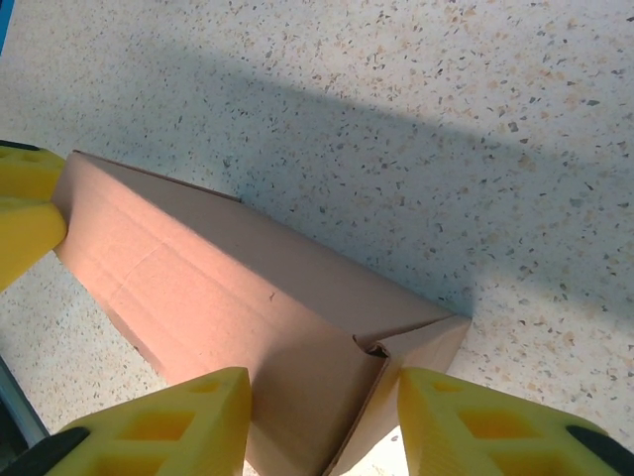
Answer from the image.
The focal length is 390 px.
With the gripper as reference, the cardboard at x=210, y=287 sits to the left.
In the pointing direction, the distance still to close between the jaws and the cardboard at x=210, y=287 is 2.3 cm.
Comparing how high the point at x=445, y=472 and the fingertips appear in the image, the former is lower.
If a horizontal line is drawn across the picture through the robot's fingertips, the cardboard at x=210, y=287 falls above it.
